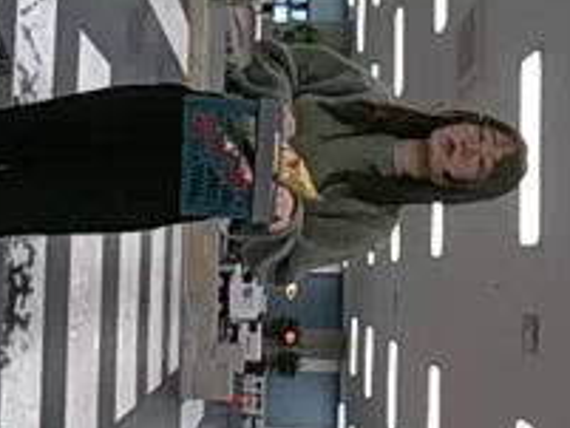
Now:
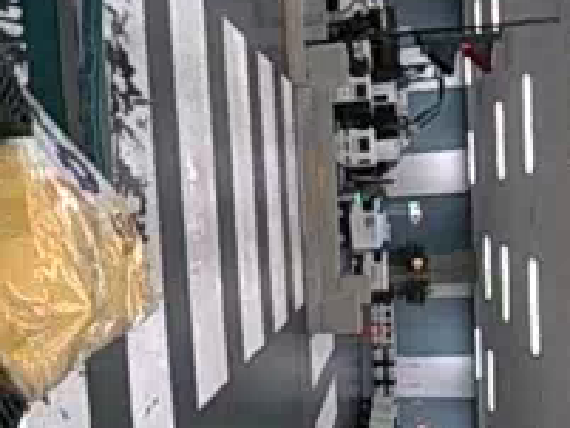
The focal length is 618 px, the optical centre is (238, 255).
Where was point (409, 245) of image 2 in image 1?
[284, 318]
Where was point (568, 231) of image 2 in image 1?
[424, 317]
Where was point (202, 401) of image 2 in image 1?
out of view
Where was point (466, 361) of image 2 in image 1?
out of view
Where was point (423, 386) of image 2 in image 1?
out of view
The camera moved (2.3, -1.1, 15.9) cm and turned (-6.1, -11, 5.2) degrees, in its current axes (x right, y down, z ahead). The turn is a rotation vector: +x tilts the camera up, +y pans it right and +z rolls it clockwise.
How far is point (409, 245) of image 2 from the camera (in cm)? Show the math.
Same point in image 1: (284, 318)
Lens distortion: small
Without the rotation = (284, 318) rotated by (6.1, 11, -5.2) degrees = (409, 243)
Shift in y = 243 - 245 = -2 px, too small to triangulate
Depth ~ 1337.8 cm
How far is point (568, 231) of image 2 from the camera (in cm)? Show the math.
Same point in image 1: (424, 317)
Lens distortion: small
Without the rotation = (424, 317) rotated by (6.1, 11, -5.2) degrees = (564, 229)
Shift in x = 564 - 568 = -4 px, too small to triangulate
Depth ~ 631.5 cm
